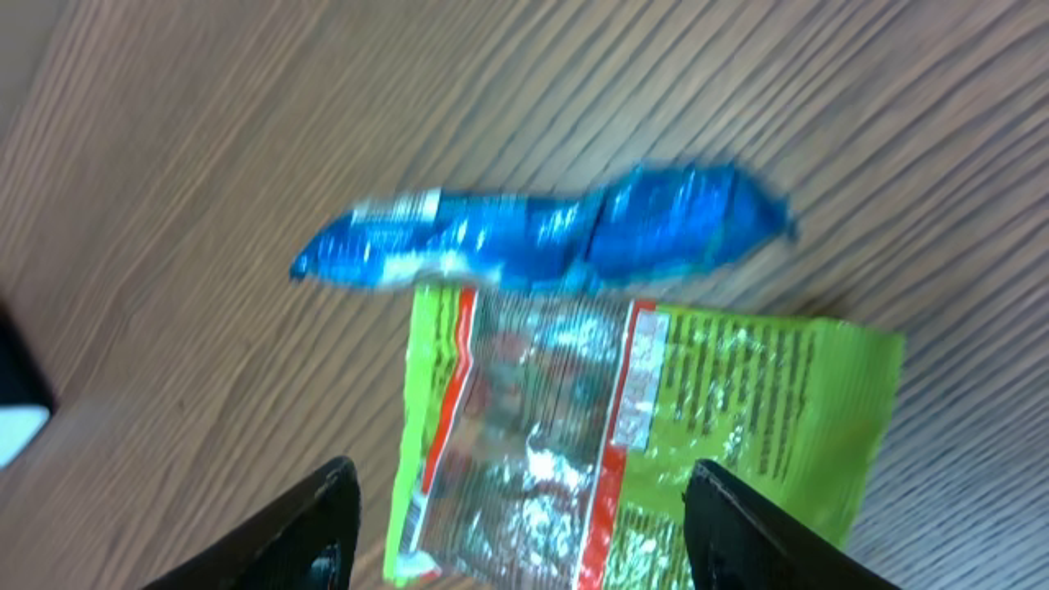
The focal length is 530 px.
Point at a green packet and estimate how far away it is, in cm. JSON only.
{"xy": [577, 394], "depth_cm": 21.6}
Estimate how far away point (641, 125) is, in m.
0.210
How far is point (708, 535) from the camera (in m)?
0.083
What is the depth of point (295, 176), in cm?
27.2
